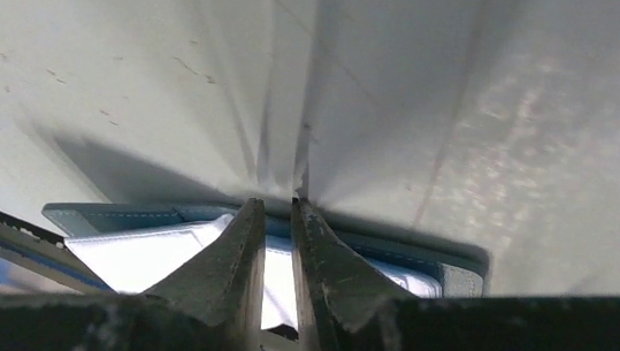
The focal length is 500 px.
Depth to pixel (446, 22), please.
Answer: 79 mm
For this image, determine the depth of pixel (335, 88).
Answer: 101 mm
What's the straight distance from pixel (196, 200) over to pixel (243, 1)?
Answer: 100 mm
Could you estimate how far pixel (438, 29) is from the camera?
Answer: 81 mm
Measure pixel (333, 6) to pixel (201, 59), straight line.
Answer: 37 mm
